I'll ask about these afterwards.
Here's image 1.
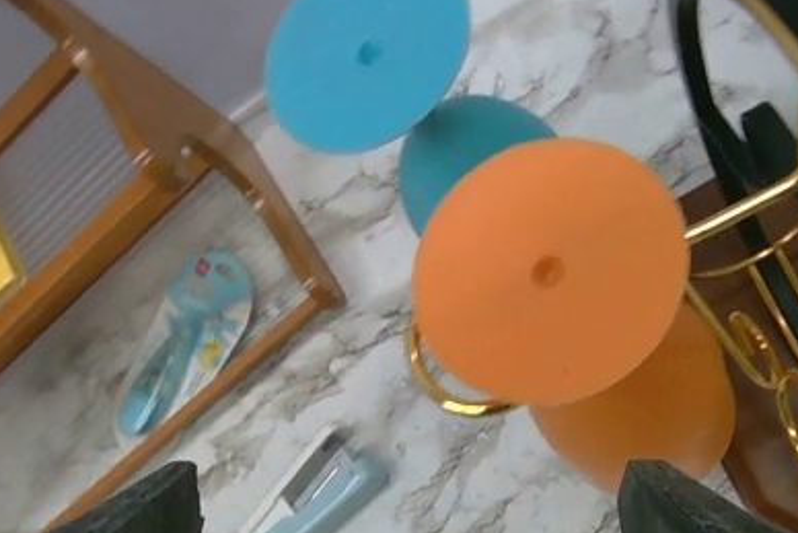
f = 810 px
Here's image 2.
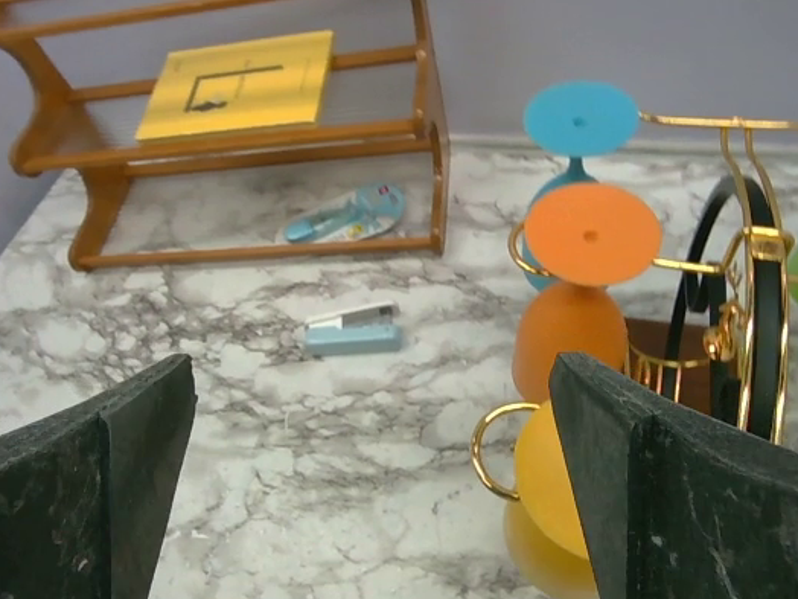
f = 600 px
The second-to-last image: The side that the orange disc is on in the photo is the right.
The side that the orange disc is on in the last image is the right.
